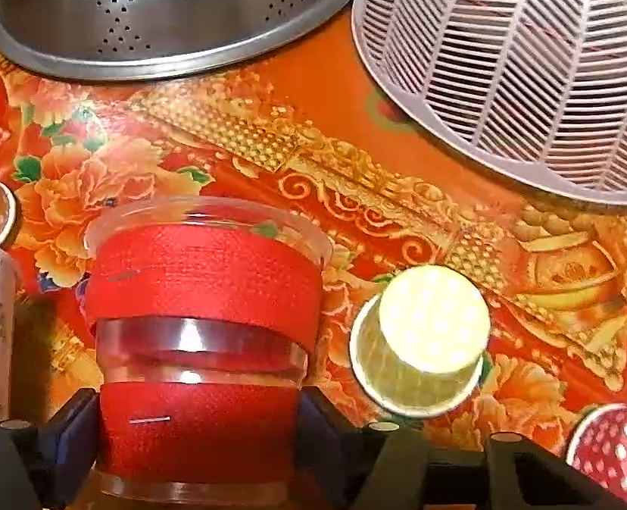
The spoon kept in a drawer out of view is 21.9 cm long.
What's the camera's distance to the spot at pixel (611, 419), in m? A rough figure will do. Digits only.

0.17

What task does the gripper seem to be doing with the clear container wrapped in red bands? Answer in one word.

Grasping

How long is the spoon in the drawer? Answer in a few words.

21.9 cm long

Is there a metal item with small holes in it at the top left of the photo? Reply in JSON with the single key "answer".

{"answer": "yes"}

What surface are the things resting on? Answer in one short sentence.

They are on a surface covered with a bright, flower-patterned cloth or sheet.

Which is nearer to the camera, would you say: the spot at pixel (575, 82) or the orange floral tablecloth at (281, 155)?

spot at pixel (575, 82)

